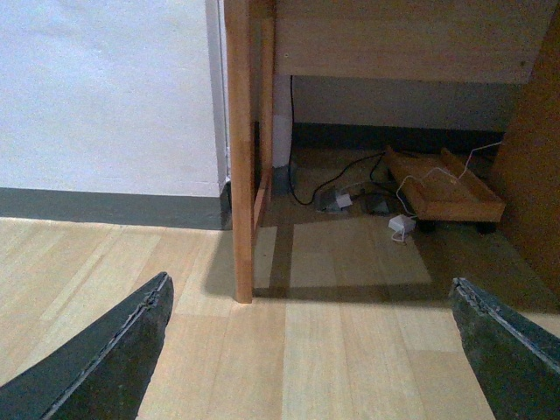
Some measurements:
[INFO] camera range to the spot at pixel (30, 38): 86.4 centimeters
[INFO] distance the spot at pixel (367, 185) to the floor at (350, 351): 74.0 centimeters
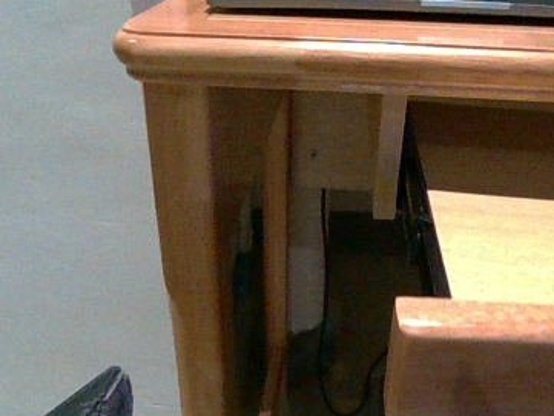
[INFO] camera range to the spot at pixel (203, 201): 38.3 centimeters
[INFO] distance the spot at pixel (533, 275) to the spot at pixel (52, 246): 62.1 centimeters
